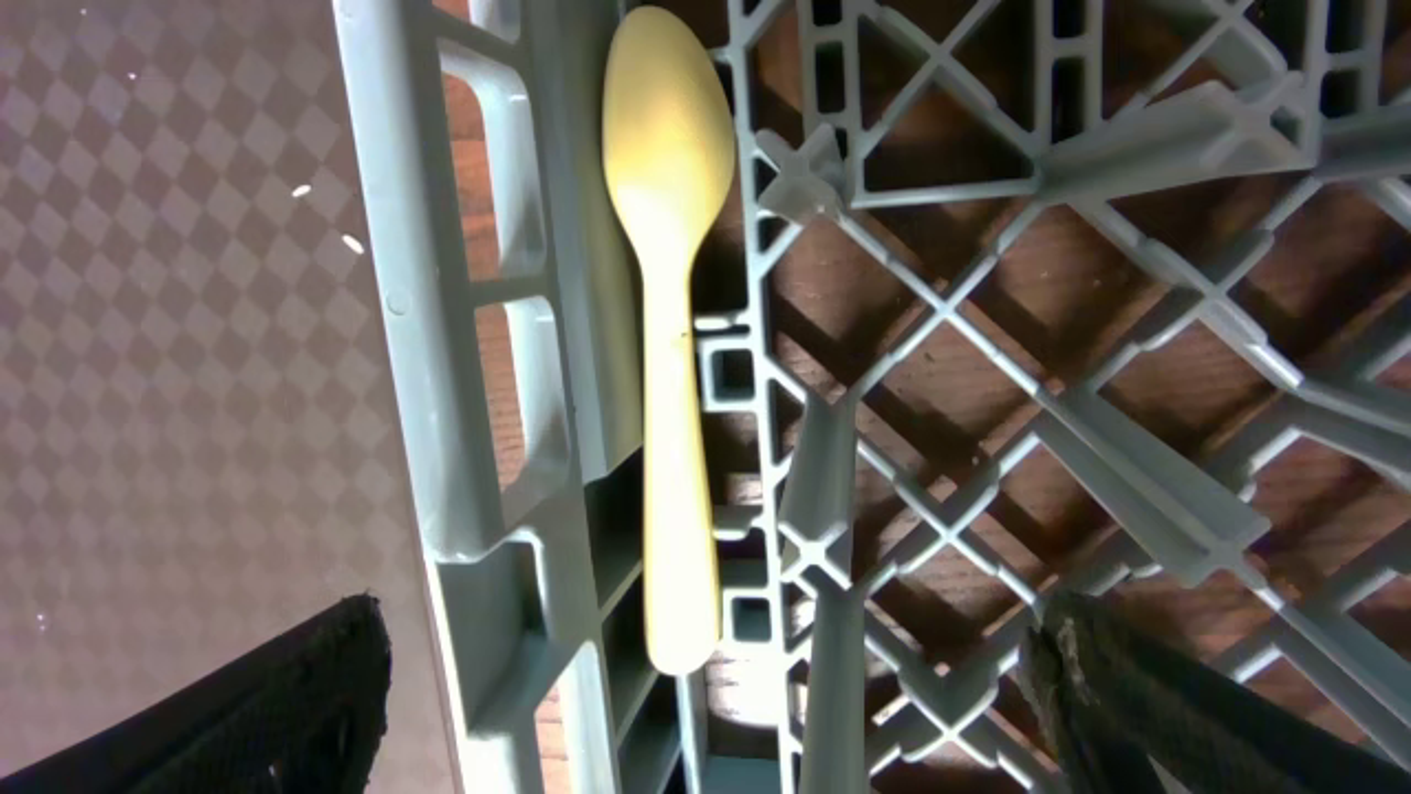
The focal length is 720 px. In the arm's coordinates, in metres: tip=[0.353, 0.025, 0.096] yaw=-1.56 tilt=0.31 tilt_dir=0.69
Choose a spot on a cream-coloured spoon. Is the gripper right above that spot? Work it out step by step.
Cream-coloured spoon: pixel (669, 140)
Going straight down, the gripper lands at: (771, 468)
Gap right in the picture: about -0.021 m
Gap up in the picture: about 0.076 m
Picture right, in the arm's axes = (cos(yaw), sin(yaw)) = (cos(-1.56), sin(-1.56)) = (0.011, -1.000)
Picture up, in the arm's axes = (-sin(yaw), cos(yaw)) = (1.000, 0.011)
Move = gap right * picture right + gap up * picture up = -0.021 * (0.011, -1.000) + 0.076 * (1.000, 0.011) = (0.076, 0.022) m
Target = tip + move = (0.353, 0.025) + (0.076, 0.022) = (0.429, 0.047) m
Length of the move = sqrt(0.076^2 + 0.022^2) = 0.079 m
Lined up (within 0.02 m)? 0.079 >= 0.02, so no
